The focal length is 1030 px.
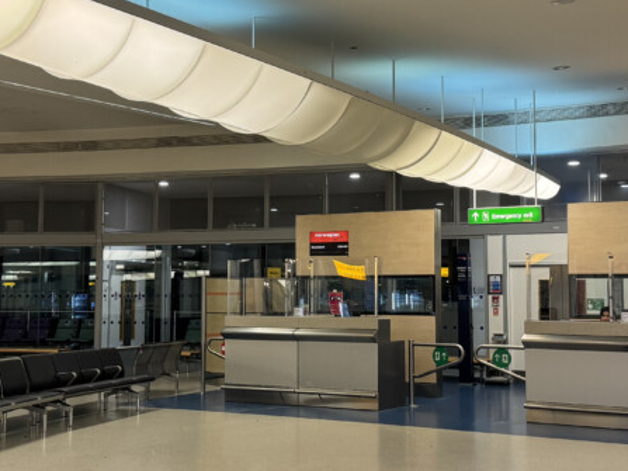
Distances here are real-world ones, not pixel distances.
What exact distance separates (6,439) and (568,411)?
5.86 meters

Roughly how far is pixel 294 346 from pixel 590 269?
4007mm

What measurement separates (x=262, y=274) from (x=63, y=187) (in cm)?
517

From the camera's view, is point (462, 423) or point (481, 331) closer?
point (462, 423)

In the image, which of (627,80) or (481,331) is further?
(481,331)

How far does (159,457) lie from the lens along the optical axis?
8.79 m

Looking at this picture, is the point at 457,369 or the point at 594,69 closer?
the point at 594,69

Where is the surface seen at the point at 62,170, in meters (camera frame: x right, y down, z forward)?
(-4.21, -1.08, 17.08)

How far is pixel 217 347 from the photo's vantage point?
15364 mm

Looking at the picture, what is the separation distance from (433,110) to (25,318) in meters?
8.02

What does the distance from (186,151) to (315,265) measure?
12.7 feet

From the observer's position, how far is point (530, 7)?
365 inches

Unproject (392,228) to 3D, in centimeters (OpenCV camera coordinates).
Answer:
(112, -10, 1484)

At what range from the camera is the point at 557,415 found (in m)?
11.3

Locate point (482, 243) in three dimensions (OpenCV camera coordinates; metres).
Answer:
(2.58, 0.12, 15.94)

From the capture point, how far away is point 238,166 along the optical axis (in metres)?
16.2

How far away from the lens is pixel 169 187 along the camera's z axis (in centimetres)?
1696

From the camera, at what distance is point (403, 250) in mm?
14701

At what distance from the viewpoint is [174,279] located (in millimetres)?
17048

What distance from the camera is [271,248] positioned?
54.2 ft

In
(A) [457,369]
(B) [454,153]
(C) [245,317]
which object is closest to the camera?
(B) [454,153]

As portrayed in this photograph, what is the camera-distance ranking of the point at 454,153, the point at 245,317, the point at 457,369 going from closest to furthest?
the point at 454,153 → the point at 245,317 → the point at 457,369

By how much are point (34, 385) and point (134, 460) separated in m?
2.67
